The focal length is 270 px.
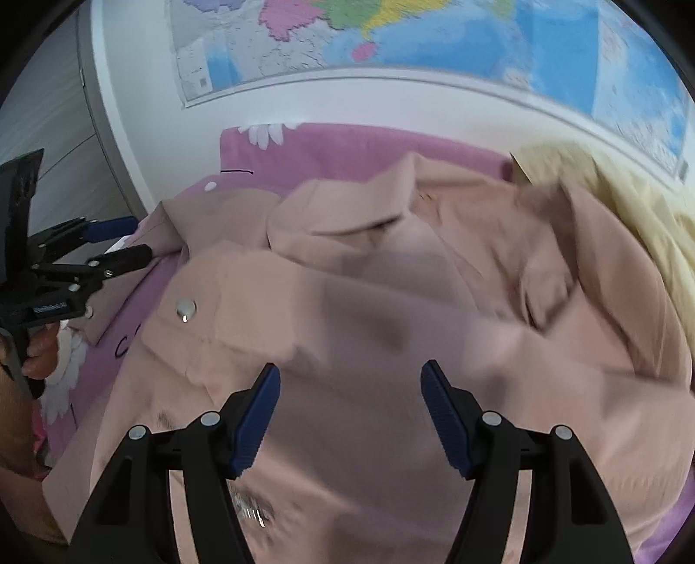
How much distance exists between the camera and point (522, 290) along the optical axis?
173mm

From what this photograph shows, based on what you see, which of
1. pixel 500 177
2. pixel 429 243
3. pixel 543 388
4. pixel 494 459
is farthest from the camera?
pixel 500 177

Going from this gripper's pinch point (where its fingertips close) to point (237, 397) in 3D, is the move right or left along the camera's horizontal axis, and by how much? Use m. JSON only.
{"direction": "left", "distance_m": 0.040}

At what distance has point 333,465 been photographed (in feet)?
0.423

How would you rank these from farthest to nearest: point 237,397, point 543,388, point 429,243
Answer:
point 429,243, point 543,388, point 237,397

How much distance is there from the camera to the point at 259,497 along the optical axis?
0.114 meters

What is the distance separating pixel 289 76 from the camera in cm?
32.3

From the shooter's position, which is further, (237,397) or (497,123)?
(497,123)

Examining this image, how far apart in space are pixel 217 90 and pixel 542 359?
67.9 cm

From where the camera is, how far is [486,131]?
26.0 cm

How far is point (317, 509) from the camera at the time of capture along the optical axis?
11.3cm

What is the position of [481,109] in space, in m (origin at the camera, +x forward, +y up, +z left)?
(0.242, 0.237, -0.168)

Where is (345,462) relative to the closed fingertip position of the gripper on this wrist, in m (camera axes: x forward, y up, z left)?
(0.000, -0.057, 0.003)

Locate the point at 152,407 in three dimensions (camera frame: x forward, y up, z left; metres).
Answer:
(0.142, -0.080, 0.141)

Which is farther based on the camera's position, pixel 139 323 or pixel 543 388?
pixel 139 323

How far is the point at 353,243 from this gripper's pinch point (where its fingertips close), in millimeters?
105

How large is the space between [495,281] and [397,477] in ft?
0.560

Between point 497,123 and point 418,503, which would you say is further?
point 497,123

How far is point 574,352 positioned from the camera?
0.411ft

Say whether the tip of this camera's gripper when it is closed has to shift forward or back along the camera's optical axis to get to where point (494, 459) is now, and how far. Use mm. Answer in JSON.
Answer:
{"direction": "back", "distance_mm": 78}

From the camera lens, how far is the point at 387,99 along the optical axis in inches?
11.71

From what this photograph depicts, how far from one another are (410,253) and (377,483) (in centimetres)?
15.5

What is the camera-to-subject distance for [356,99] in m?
0.316

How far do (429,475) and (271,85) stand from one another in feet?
1.839

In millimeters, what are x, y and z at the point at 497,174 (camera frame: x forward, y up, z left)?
(270, 154, -187)

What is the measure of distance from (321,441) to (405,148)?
360mm

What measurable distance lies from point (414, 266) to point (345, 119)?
309 millimetres
